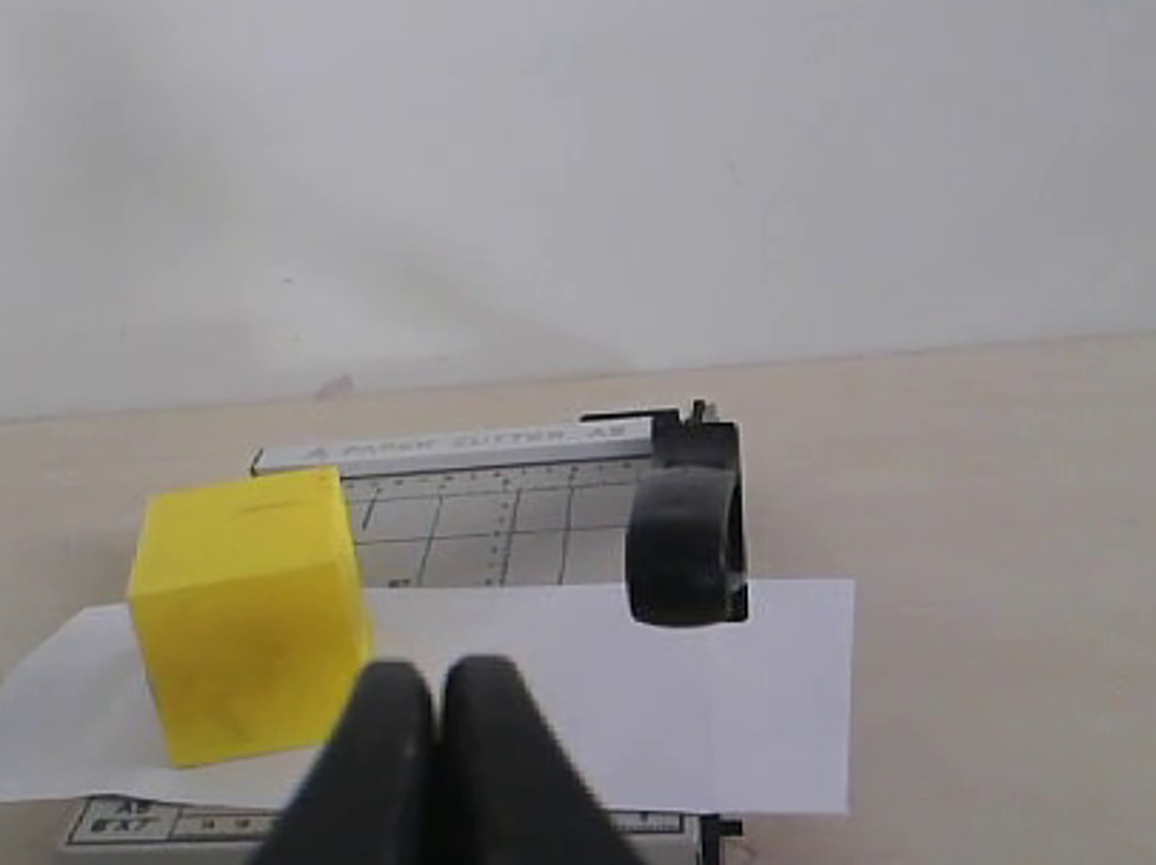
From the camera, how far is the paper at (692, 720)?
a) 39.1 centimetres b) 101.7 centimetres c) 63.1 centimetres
a
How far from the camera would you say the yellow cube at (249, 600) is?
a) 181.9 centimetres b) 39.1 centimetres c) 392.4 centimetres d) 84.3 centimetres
b
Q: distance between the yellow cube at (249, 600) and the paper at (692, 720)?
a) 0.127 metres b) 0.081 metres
a
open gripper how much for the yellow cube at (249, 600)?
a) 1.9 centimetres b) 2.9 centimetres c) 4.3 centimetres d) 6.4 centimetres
d
